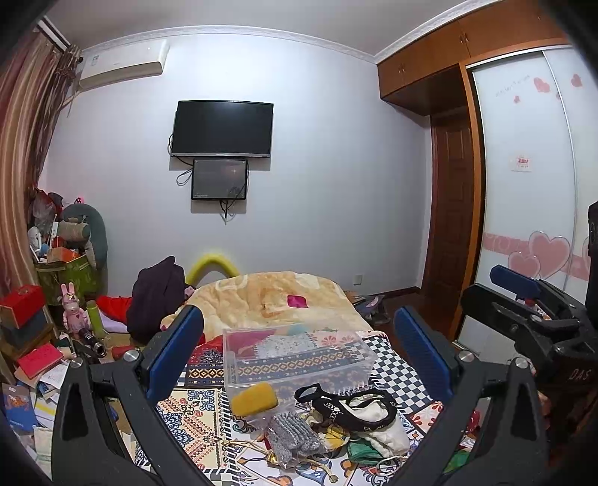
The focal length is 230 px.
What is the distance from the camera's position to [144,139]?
130.8cm

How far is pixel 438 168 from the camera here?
6.693 feet

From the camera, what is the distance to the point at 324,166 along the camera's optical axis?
1811 mm

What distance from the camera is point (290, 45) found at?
1.505 meters

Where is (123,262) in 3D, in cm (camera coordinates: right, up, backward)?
(-137.1, -16.1, -139.9)

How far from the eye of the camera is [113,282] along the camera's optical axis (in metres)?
1.384

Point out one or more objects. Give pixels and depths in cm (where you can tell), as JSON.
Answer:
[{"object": "dark garment", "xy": [157, 295], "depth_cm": 81.7}, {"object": "yellow blanket", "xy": [276, 295], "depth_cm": 95.1}, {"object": "patterned bedspread", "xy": [194, 414], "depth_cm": 26.8}, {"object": "clear bag", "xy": [293, 436]}, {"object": "TV", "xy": [222, 129], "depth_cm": 143.2}, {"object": "yellow sponge", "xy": [253, 398], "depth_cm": 25.8}]

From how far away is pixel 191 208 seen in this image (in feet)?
5.034

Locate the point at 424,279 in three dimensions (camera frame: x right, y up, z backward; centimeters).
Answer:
(141.8, -42.6, -231.6)

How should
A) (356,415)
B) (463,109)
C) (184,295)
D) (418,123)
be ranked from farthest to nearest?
(418,123) → (463,109) → (184,295) → (356,415)

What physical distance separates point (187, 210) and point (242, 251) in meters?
0.524

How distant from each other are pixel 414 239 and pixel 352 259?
833 mm

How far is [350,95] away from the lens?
176.9cm

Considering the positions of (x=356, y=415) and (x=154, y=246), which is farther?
(x=154, y=246)

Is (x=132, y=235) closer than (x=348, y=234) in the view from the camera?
Yes

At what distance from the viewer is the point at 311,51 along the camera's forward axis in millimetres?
1572

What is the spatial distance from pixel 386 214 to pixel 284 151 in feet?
3.700

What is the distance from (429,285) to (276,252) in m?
1.728
